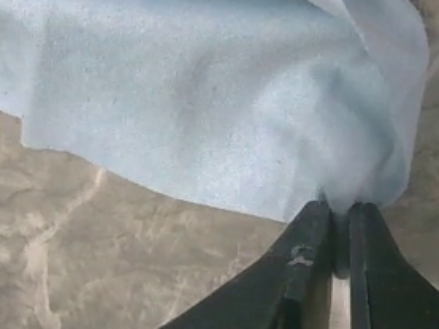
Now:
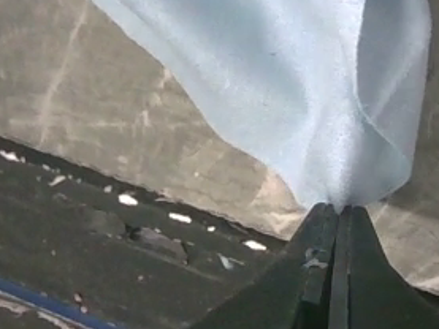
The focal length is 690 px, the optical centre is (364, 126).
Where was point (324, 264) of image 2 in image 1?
on the gripper
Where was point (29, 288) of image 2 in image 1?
out of view
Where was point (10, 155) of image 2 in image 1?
out of view
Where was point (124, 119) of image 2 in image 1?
out of view
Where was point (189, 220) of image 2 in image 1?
out of view
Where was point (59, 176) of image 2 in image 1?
out of view
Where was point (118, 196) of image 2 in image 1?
out of view
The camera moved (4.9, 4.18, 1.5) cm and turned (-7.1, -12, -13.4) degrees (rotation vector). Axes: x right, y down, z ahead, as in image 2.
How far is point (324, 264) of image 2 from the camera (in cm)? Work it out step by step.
Match in image 1: it moves with the camera, so can't triangulate
Estimated depth ≈ 10.4 cm
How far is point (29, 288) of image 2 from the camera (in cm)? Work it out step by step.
Match in image 1: out of view, so can't triangulate
Estimated depth ≈ 22.9 cm
